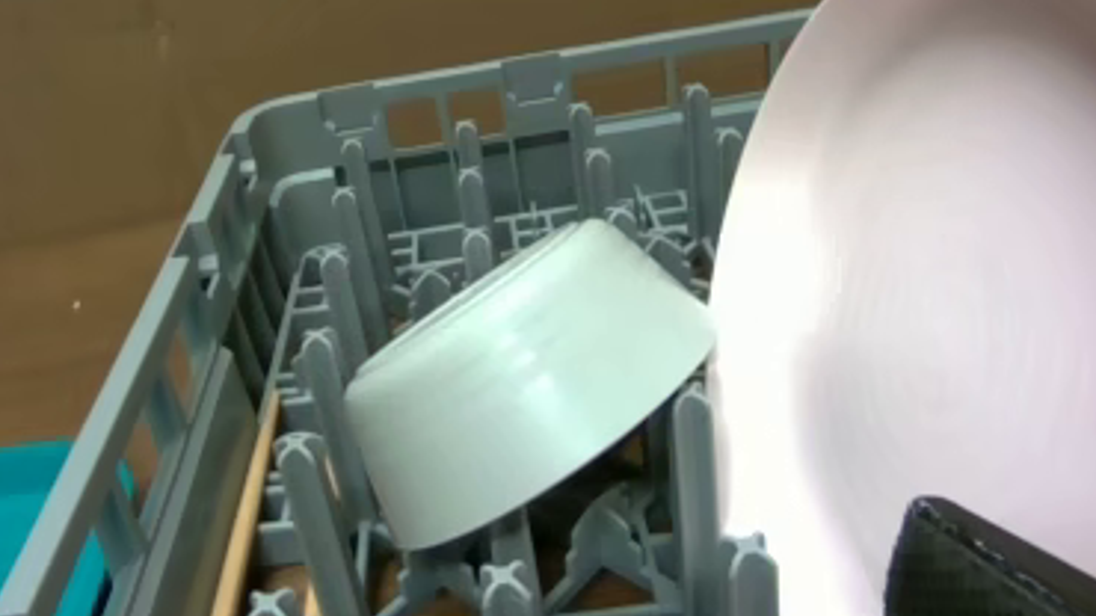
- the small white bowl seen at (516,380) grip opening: 5cm
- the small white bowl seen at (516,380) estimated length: 10cm
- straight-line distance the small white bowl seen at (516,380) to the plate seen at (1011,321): 11cm
